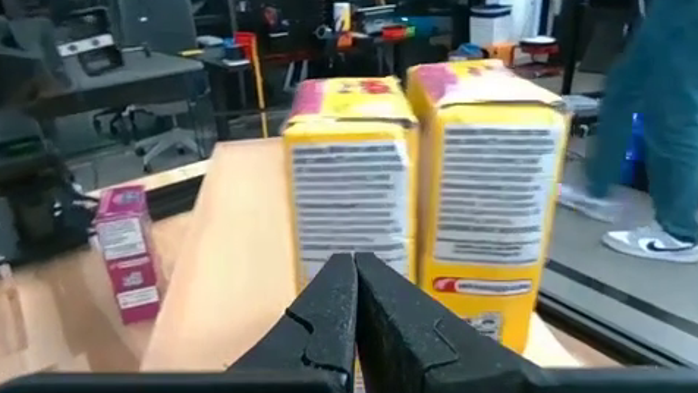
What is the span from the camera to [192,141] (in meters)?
3.343

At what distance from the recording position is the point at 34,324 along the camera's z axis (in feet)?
1.546

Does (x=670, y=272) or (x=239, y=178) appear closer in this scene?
(x=239, y=178)

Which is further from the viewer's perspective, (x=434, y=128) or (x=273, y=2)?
(x=273, y=2)

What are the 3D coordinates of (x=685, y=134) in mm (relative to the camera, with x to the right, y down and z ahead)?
(1258, -235, 1870)

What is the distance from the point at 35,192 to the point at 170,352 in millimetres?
459

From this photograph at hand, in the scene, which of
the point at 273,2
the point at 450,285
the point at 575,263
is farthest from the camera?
the point at 273,2

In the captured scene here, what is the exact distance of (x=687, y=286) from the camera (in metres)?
1.875

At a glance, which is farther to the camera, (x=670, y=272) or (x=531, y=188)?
(x=670, y=272)

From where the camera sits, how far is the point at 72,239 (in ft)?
1.960

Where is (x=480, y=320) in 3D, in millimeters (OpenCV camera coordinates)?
(46, 43, 171)

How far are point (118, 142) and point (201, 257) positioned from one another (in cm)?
347.9

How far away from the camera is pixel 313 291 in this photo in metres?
0.082

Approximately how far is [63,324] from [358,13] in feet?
9.431

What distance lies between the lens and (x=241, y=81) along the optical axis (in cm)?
259.0

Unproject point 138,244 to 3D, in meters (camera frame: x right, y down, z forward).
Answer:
(-0.200, 0.045, 0.438)

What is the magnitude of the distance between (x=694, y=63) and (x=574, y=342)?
1.783m

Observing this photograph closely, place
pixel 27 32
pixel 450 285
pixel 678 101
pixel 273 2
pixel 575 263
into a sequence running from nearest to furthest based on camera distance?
1. pixel 450 285
2. pixel 27 32
3. pixel 678 101
4. pixel 575 263
5. pixel 273 2

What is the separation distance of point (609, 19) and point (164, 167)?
358.9 centimetres

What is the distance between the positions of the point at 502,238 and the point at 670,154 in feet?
6.965

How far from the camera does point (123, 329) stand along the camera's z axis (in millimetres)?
463

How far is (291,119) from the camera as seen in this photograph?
0.149 m

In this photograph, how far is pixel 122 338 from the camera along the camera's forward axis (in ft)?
1.483
